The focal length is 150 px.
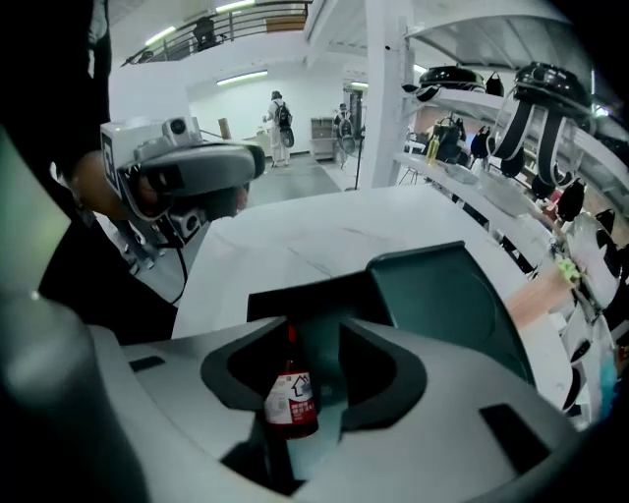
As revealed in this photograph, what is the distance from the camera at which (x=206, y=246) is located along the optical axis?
11.45 inches

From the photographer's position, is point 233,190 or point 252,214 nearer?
point 233,190

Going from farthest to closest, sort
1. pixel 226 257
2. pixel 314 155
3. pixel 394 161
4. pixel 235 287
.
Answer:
pixel 314 155
pixel 394 161
pixel 226 257
pixel 235 287

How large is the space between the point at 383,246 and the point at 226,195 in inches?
10.08

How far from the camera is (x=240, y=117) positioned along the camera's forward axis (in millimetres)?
2780

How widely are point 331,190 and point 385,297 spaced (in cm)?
235.2

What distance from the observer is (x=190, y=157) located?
73 millimetres

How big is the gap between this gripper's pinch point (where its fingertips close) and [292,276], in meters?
0.125

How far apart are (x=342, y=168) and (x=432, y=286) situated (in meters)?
4.131

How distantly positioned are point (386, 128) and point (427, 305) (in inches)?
45.82

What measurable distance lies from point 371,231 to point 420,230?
115 mm

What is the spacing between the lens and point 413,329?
0.347 feet

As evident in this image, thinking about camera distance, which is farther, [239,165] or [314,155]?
[314,155]

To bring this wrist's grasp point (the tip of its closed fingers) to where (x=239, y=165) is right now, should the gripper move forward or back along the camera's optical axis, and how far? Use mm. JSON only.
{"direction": "back", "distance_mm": 22}

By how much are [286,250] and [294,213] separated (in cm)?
11.8

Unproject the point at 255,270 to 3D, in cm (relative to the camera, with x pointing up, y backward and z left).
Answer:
(-3.9, -23.9, 10.0)

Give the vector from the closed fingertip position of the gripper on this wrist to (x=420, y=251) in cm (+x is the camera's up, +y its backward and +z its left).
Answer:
(4.8, -3.2, -11.9)

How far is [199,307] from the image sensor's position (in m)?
0.192

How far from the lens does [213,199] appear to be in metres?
0.142

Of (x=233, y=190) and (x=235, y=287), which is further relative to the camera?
(x=235, y=287)

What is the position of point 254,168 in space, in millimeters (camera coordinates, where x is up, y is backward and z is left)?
(54, -91, 42)

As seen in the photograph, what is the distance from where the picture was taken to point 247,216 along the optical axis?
357mm

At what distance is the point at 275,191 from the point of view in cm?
234.9

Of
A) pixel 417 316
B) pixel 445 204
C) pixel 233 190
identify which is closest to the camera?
pixel 417 316

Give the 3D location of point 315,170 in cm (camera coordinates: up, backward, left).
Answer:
(162.9, -294.8, -2.6)

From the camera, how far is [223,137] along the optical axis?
2.391 metres

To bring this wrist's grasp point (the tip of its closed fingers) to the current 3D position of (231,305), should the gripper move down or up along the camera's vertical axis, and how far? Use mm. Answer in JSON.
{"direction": "down", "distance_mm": 33}
